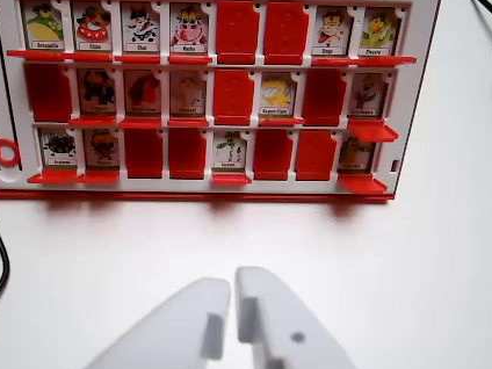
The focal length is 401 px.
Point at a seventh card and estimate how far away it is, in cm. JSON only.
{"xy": [332, 30], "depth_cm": 26.3}
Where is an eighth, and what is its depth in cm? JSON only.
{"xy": [379, 30], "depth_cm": 26.4}
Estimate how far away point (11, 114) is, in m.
0.280
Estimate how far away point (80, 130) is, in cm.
28.7
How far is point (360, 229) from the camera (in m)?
0.305
